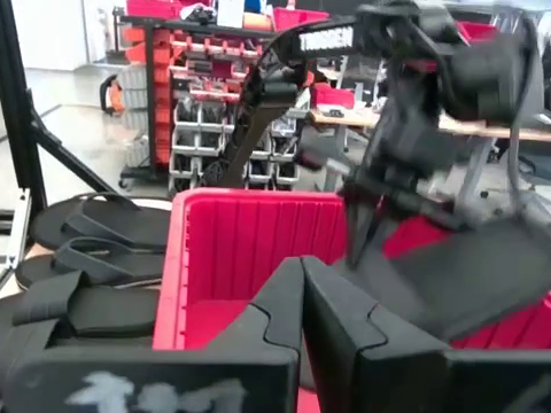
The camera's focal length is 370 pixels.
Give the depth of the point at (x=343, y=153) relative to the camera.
It's about 0.372 metres away.
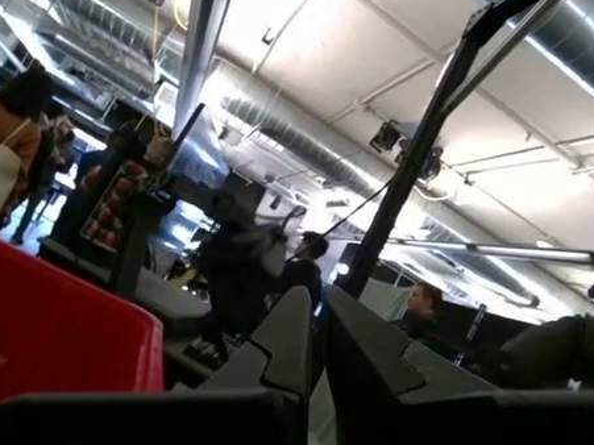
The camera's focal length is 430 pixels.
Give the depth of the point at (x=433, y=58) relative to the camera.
It's about 3.407 metres away.
